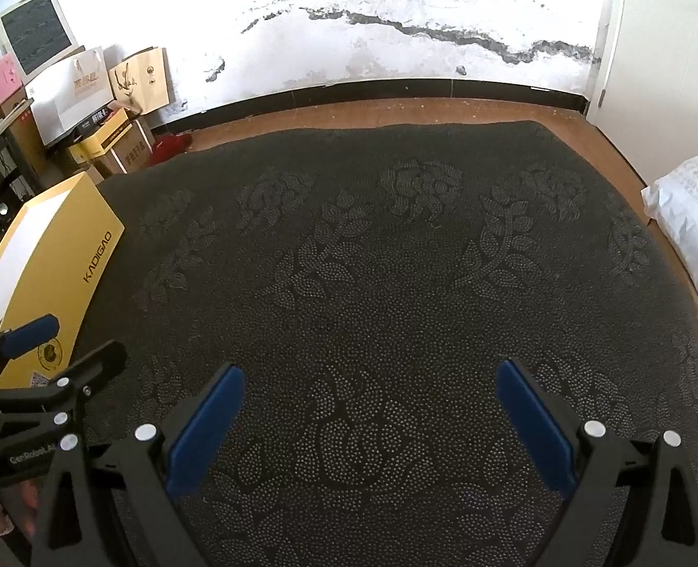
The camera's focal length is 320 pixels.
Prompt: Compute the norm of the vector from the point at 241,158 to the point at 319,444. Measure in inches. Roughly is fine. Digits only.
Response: 15

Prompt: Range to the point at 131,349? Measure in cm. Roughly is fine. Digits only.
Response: 25

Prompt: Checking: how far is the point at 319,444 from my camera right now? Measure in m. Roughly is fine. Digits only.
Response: 0.19

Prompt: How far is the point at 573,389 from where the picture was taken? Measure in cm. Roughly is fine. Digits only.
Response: 18

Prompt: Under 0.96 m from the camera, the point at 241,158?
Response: Yes

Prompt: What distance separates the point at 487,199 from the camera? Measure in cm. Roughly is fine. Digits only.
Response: 29

